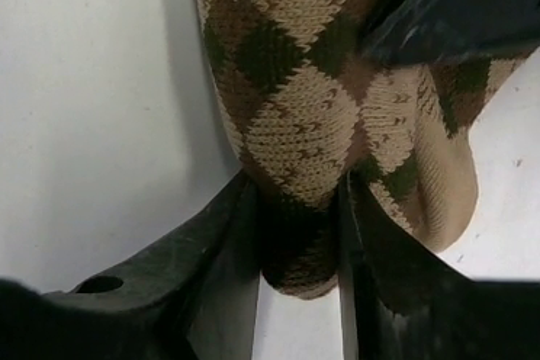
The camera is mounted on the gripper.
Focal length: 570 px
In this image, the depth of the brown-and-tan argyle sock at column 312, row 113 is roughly 12 cm.
